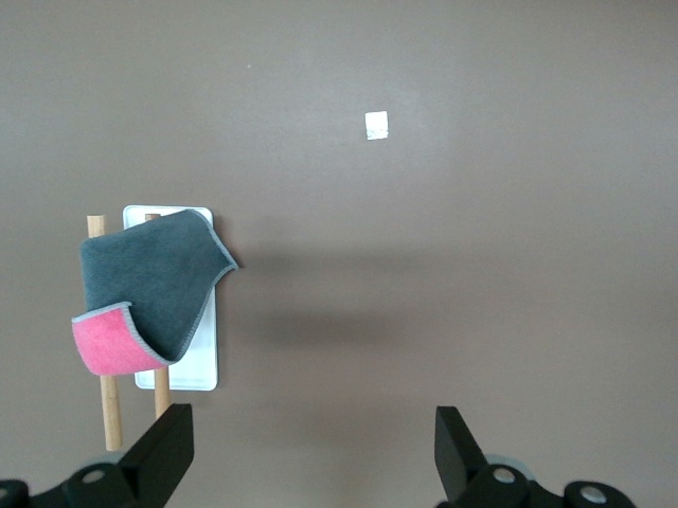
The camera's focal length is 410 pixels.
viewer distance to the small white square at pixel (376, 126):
48 centimetres
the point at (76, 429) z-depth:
55 centimetres
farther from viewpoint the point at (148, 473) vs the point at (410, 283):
the point at (410, 283)
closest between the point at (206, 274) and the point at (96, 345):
the point at (96, 345)
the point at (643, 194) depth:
51 centimetres
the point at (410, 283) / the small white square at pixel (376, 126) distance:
20 centimetres
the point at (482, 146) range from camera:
49 centimetres
